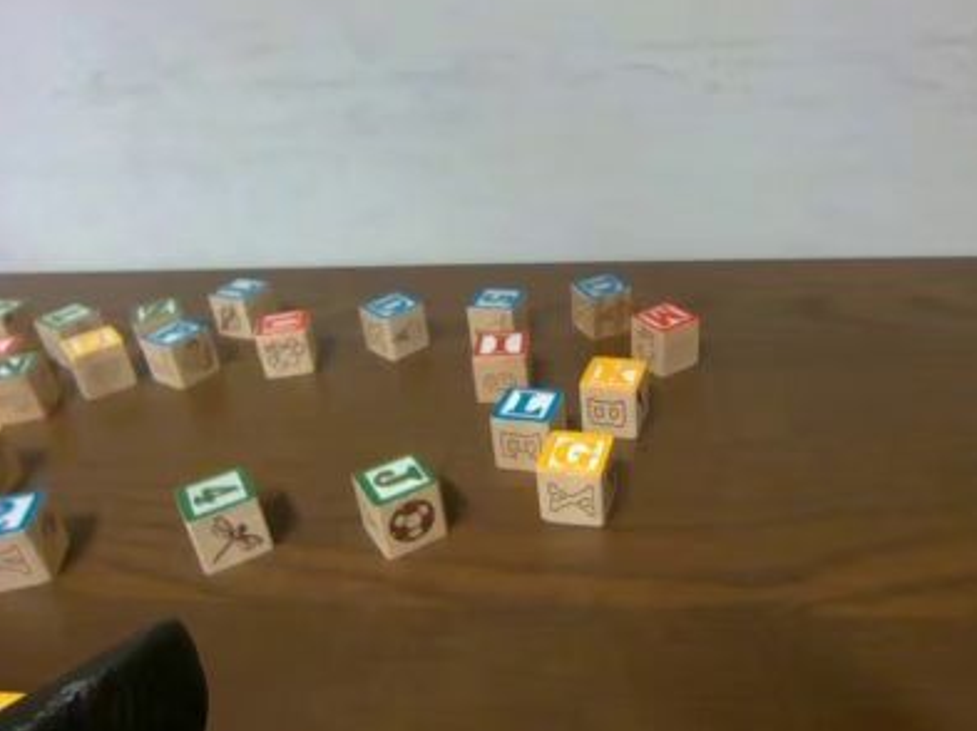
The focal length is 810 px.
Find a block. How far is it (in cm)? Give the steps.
Location: (399, 486)
Edges: (386, 462), (417, 546)
Size in the image = sqrt((417 - 386)**2 + (546 - 462)**2) = 90 px
Actual size ~ 3.9 cm
Depth = focal length * actual size / size in the image = 810 * 3.9 / 90 = 35.1 cm
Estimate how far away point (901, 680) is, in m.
0.29
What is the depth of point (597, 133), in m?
0.57
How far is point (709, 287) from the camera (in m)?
0.57
